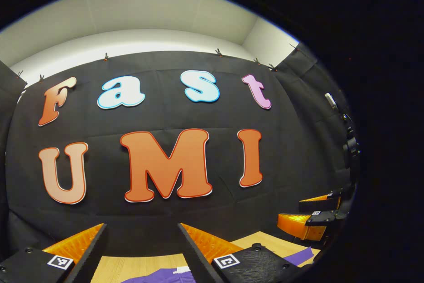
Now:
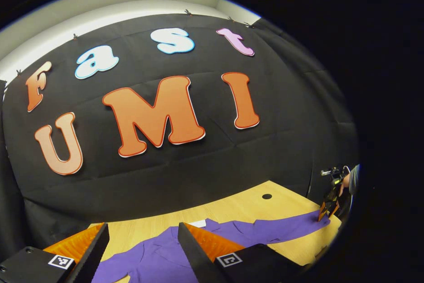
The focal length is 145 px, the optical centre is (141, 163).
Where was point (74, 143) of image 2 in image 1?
[80, 175]
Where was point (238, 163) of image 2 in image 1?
[235, 217]
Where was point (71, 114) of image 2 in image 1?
[85, 145]
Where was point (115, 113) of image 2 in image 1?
[130, 157]
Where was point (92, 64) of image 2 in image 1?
[117, 95]
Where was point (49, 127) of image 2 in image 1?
[56, 150]
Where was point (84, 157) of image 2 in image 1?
[87, 192]
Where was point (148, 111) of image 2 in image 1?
[163, 162]
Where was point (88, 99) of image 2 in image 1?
[105, 133]
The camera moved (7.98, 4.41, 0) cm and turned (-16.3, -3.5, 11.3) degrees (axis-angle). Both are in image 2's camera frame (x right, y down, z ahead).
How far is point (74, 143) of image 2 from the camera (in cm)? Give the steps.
Same point in image 1: (80, 175)
Lens distortion: too large to triangulate
Estimated depth: about 66.6 cm
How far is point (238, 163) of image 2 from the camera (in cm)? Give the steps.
Same point in image 1: (235, 217)
Lens distortion: too large to triangulate
Estimated depth: about 62.6 cm
